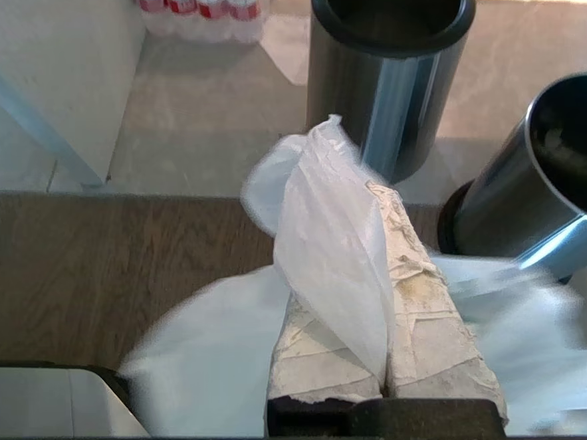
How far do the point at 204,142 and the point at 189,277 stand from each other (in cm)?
27.1

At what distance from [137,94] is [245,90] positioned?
223mm

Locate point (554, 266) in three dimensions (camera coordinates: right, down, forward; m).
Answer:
(0.350, 0.062, 0.549)

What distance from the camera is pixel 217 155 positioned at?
83.7cm

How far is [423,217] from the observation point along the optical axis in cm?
76.1

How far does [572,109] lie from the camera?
521 mm

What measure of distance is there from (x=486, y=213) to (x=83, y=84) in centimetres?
67.7

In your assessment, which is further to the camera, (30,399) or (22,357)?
(22,357)

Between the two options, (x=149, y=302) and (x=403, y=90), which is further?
(x=149, y=302)

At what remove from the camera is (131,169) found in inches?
32.81

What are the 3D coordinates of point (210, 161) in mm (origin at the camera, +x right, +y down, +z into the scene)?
(-157, -111, 831)

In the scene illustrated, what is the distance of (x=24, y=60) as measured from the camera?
0.598 meters

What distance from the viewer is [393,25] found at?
2.102 ft

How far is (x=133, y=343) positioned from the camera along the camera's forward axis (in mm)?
704

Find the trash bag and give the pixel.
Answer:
(327,245)

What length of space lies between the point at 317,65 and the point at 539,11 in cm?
69.8

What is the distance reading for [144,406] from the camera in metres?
0.423

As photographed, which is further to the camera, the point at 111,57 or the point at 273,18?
the point at 273,18
